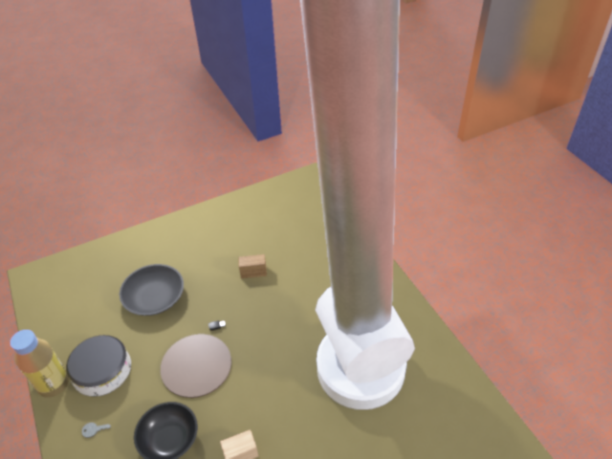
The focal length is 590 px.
Q: Say how far the bottle at pixel (39, 363) is from the coaster at pixel (195, 365).
A: 408 mm
B: 209 mm
A: B
Q: I need the depth offset of the key at pixel (93, 429) relative to pixel (330, 90), please.
A: 209 mm
B: 341 mm
A: B
Q: Find the distance between the coaster at pixel (195, 365) and the camera.
A: 863 mm
B: 611 mm
C: 432 mm
A: A
